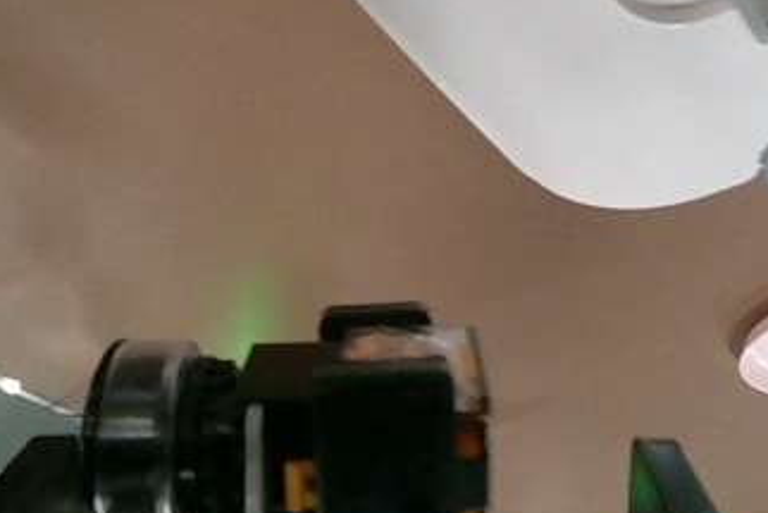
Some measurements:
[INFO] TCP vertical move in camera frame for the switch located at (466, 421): up
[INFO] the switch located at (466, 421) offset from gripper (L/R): right by 18 millimetres
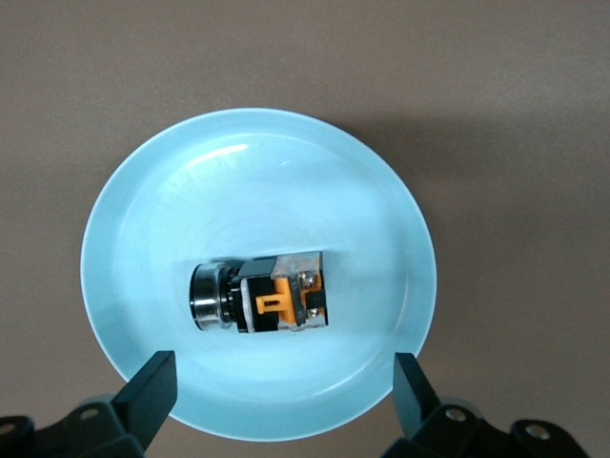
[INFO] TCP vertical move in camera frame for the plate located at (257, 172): up
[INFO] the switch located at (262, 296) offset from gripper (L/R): left by 11 millimetres
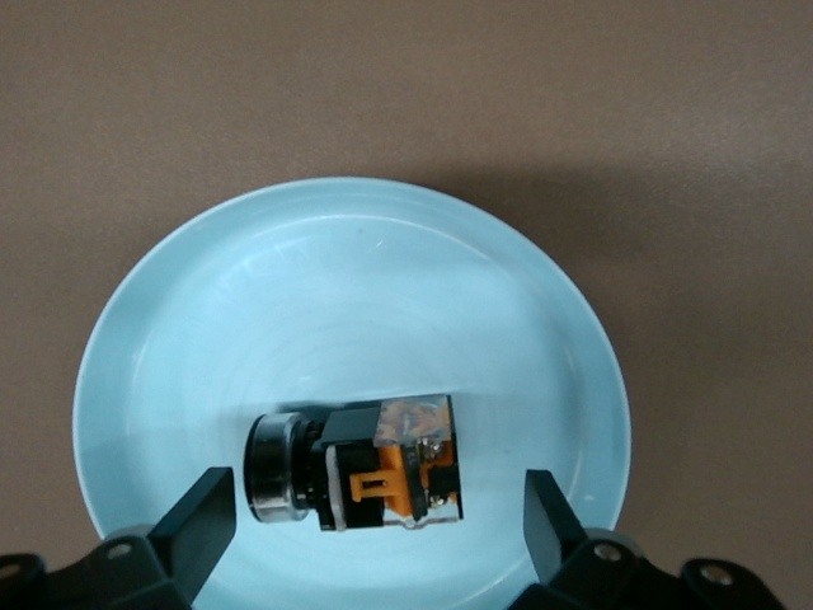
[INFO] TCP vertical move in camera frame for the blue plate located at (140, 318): up
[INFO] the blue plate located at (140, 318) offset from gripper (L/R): left by 78 millimetres
